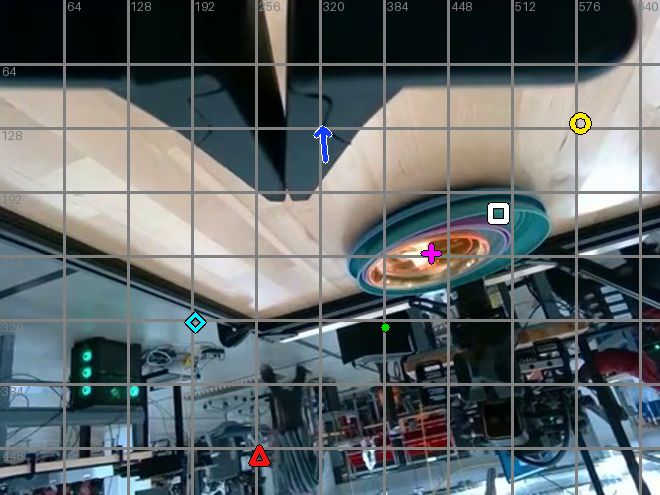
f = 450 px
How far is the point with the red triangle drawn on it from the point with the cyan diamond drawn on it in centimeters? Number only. 226.8
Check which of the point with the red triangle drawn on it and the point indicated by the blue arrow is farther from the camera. point with the red triangle drawn on it
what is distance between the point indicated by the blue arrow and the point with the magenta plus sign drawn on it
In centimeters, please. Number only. 54.4
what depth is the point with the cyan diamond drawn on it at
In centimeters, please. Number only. 327.0
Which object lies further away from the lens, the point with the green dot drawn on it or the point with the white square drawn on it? point with the green dot drawn on it
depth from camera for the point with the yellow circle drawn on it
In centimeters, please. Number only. 42.8
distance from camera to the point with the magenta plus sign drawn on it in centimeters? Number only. 59.7
